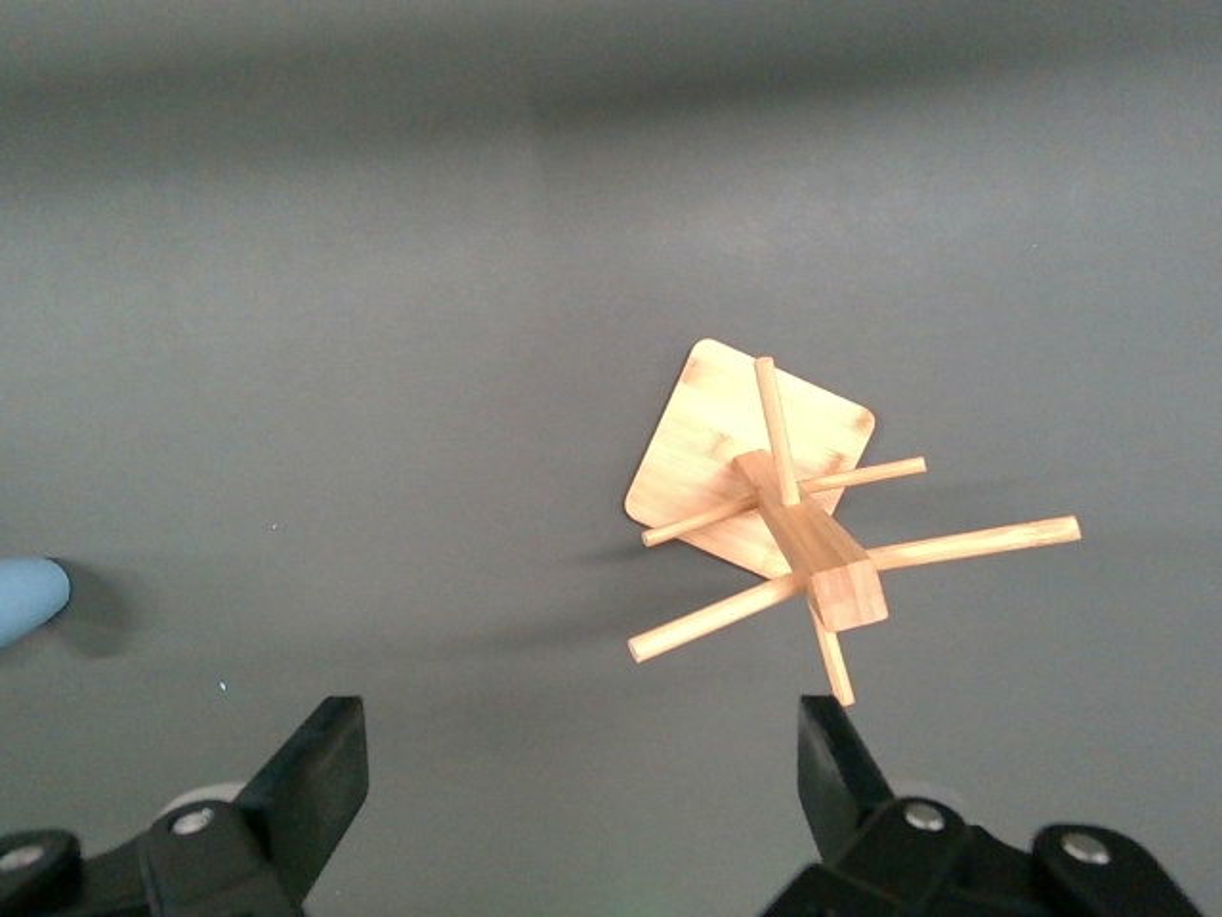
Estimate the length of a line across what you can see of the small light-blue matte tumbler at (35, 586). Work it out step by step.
Actual size: about 6.0 cm
Endpoints: (35, 558), (35, 627)
Size in pixels = 627 - 558 = 69 px
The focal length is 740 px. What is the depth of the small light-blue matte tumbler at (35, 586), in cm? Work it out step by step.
Distance from the camera = focal length * actual size / size in pixels = 740 * 6.0 / 69 = 64.3 cm
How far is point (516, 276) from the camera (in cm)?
61.2
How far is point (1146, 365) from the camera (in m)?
0.593
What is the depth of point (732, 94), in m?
0.586
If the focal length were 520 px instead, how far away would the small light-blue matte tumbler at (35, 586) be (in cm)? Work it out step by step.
Distance from the camera = focal length * actual size / size in pixels = 520 * 6.0 / 69 = 45.2 cm
